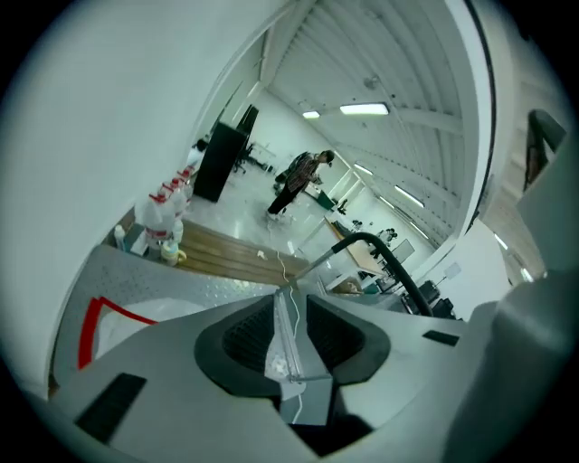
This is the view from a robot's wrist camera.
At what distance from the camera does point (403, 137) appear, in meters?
1.870 m
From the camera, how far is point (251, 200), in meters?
2.729 m
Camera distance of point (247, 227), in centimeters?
198.0 cm
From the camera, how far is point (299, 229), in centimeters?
309.7 cm
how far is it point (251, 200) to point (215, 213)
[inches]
43.0 in
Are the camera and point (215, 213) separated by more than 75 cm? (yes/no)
Yes
